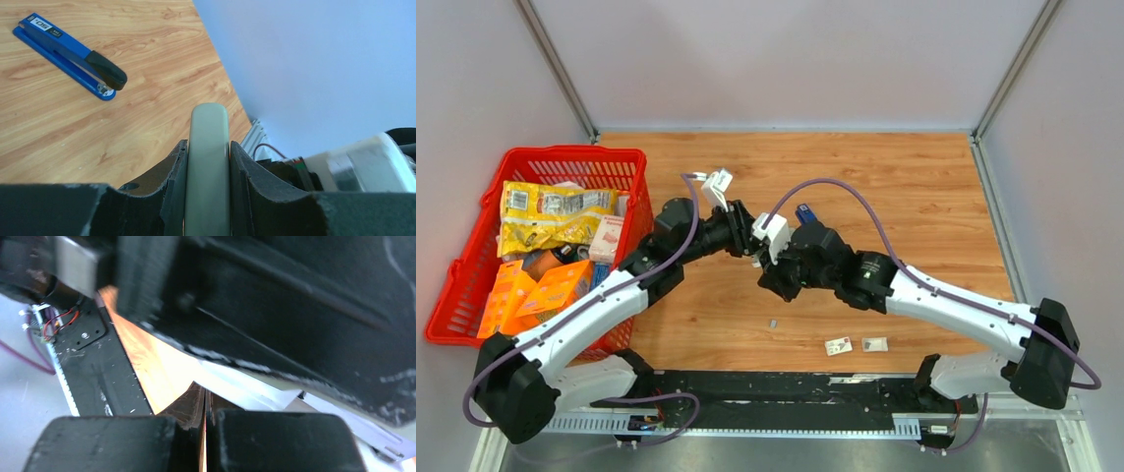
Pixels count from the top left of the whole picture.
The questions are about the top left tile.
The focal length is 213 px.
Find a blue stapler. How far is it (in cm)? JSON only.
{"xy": [68, 55], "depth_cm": 30.5}
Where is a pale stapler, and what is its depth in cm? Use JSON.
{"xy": [209, 123], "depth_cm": 13.8}
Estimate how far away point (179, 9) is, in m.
0.611
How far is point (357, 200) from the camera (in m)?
0.033
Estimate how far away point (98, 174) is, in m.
0.323
